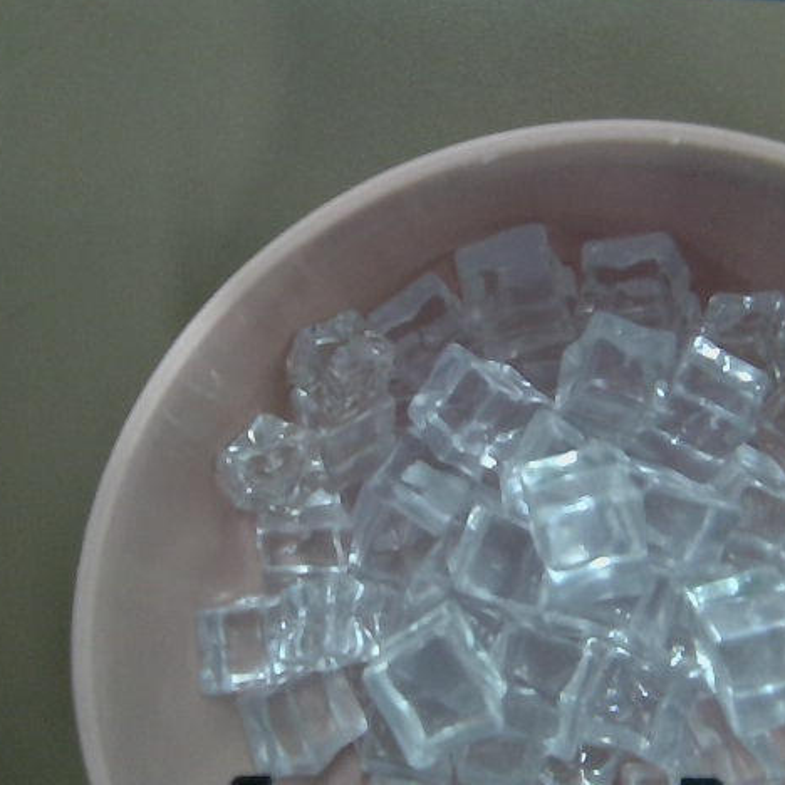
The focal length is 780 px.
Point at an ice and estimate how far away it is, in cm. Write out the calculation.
Location: (301, 722)
Edge pixels: (249, 742), (362, 710)
Apparent size = √((362 - 249)² + (742 - 710)²) = 117 px
Physical size ≈ 2.9 cm
Distance = focal length × physical size / apparent size = 780 × 2.9 / 117 = 19.3 cm
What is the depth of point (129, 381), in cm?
23.9
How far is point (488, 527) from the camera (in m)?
0.181
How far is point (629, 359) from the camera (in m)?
0.175
